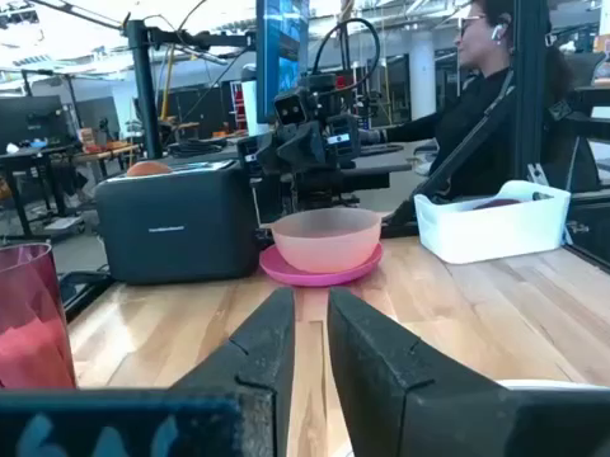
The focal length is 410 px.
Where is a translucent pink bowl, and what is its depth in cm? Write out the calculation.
Position in the image: (327, 239)
Edges: (275, 240), (378, 240)
Span in pixels = 378 - 275 = 103 px
Actual span ~ 15.4 cm
Distance from the camera = focal length * actual span / span in pixels = 410 * 15.4 / 103 = 61.3 cm
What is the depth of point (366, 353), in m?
0.073
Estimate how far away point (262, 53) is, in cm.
100.5
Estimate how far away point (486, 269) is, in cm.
58.1
